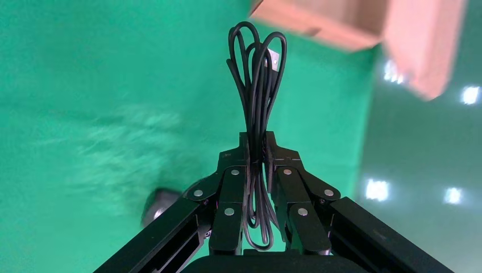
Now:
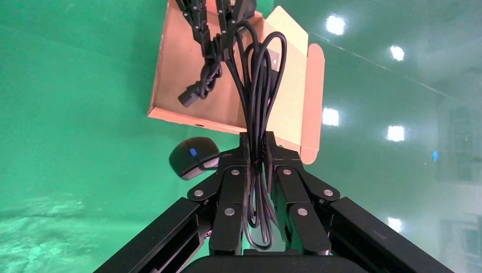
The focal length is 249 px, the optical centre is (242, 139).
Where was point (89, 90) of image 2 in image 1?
out of view
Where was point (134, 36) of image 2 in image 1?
out of view
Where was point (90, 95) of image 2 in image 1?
out of view
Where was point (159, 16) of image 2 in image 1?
out of view
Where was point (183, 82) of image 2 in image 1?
out of view
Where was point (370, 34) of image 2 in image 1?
out of view
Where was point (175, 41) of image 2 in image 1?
out of view
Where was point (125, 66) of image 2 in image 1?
out of view
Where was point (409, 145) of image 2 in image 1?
out of view
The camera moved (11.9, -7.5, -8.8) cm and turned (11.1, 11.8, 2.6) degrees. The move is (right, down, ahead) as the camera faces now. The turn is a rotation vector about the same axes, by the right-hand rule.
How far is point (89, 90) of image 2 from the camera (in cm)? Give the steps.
In image 1: out of view, so can't triangulate
Depth by eye ≈ 36.6 cm
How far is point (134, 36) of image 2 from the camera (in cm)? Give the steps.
In image 1: out of view, so can't triangulate
Depth by eye ≈ 40.6 cm
